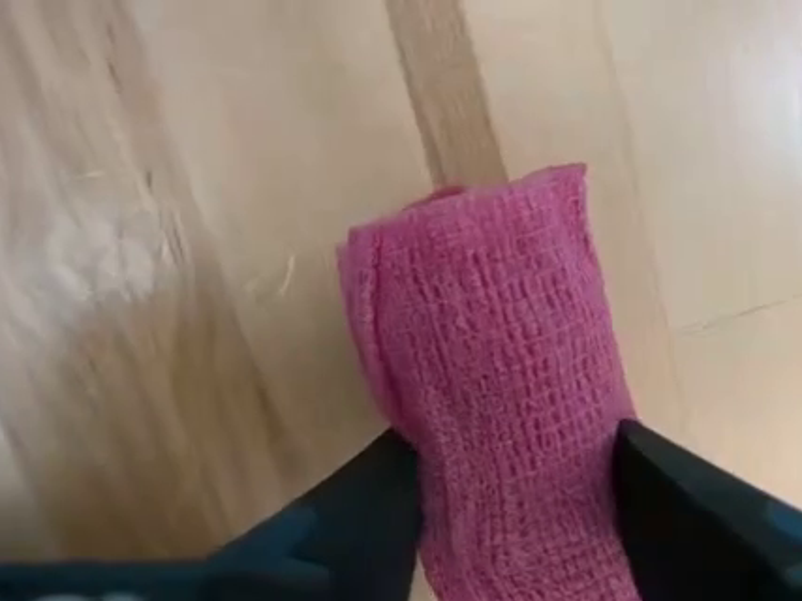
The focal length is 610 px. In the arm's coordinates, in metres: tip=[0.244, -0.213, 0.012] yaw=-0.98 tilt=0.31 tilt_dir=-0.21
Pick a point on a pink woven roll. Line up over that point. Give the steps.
Pink woven roll: pixel (508, 414)
Spot straight below the gripper: (522, 450)
Error right in the image ~ -0.008 m
Error up in the image ~ 0.011 m
Image right, in the arm's axes = (cos(yaw), sin(yaw)) = (cos(-0.98), sin(-0.98)) = (0.557, -0.830)
Image up, in the arm's axes = (-sin(yaw), cos(yaw)) = (0.830, 0.557)
Move = error right * image right + error up * image up = -0.008 * (0.557, -0.830) + 0.011 * (0.830, 0.557) = (0.005, 0.013) m
New position = tip + move = (0.244, -0.213) + (0.005, 0.013) = (0.249, -0.200) m
Distance to move = sqrt(0.005**2 + 0.013**2) = 0.014 m
Lined up to begin with (within 0.02 m)? 0.014 < 0.02, so yes
